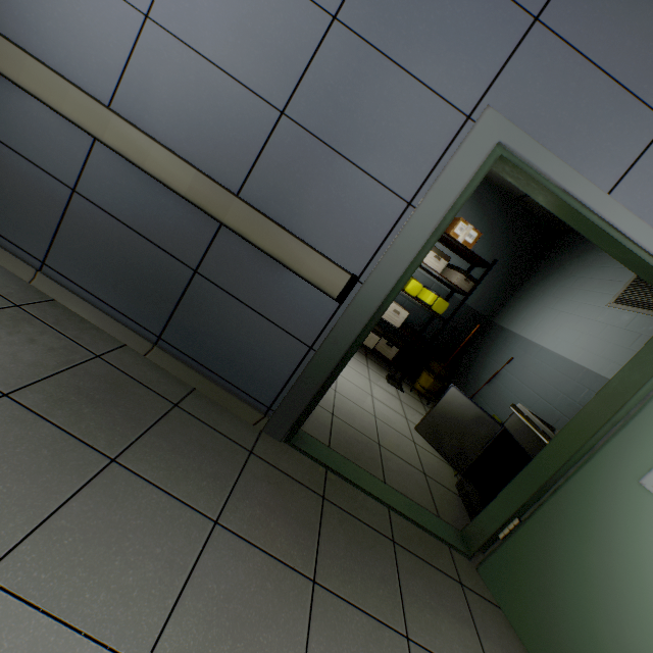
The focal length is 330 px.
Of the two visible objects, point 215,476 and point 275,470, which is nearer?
point 215,476

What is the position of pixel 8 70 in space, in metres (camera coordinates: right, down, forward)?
(-1.65, -1.33, 1.69)

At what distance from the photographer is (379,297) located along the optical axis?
73.0 inches

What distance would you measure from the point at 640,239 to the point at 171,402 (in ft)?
8.69

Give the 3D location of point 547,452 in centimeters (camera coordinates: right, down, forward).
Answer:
(147, 84, 217)

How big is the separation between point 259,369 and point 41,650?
4.46ft

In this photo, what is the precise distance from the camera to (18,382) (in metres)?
1.40

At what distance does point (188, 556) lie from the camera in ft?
3.97

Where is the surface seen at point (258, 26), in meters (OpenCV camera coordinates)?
(-0.34, -1.49, 1.62)

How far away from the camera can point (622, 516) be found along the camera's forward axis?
170 centimetres

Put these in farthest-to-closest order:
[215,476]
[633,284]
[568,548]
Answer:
[633,284], [568,548], [215,476]

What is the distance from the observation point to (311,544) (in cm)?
158

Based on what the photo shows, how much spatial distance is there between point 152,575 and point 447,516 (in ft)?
7.21

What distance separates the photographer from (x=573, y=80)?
158 cm

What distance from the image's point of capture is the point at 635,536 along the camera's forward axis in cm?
163

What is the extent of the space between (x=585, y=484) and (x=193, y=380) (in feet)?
7.86

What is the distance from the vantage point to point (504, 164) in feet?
5.71

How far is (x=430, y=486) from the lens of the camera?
2805 mm

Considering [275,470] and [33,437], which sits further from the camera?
[275,470]

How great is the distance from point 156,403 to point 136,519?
66cm

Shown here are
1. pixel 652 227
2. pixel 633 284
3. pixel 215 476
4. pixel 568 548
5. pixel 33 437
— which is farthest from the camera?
pixel 633 284

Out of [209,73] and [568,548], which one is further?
[568,548]

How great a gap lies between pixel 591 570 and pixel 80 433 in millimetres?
2577
